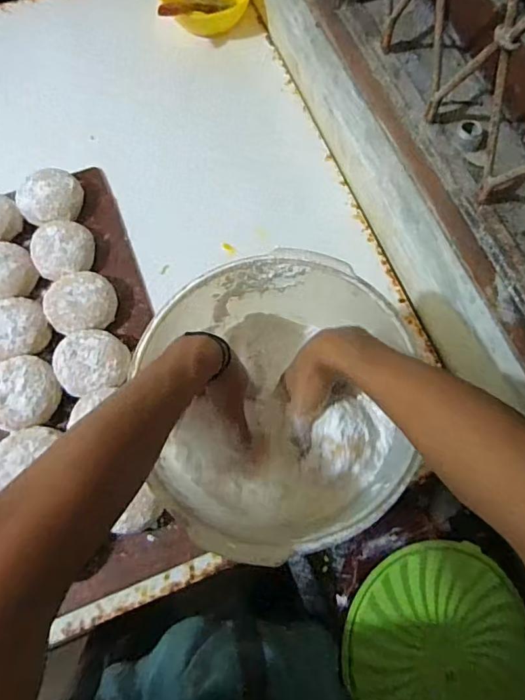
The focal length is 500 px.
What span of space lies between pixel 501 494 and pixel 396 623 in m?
0.410

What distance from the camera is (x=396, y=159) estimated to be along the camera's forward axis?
58.0 cm

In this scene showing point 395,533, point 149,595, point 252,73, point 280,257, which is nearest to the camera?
point 280,257

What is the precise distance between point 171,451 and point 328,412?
15.2cm

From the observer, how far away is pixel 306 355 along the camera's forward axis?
0.441m

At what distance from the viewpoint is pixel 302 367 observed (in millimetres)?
445

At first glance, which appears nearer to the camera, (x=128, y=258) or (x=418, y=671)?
(x=418, y=671)

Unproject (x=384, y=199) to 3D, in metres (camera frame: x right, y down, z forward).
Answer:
(0.163, -0.202, 0.649)

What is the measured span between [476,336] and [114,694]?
524 millimetres

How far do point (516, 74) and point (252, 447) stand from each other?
0.475 m

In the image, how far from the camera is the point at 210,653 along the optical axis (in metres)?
0.503

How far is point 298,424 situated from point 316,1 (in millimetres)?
549

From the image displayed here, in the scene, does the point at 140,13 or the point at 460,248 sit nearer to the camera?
the point at 460,248

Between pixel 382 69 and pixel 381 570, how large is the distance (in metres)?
0.595

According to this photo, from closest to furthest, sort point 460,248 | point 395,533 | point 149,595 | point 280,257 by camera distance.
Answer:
point 280,257 → point 460,248 → point 149,595 → point 395,533

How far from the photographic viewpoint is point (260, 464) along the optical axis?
1.627 ft

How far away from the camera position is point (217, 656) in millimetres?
498

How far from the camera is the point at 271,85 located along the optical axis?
0.805m

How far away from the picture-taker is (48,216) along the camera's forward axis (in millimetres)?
703

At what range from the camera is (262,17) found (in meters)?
0.828

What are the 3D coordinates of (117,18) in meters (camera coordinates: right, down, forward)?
(-0.251, -0.576, 0.853)

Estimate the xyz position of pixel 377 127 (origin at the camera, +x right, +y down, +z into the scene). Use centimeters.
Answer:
(14.1, -27.2, 59.0)

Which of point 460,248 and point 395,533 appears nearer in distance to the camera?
point 460,248
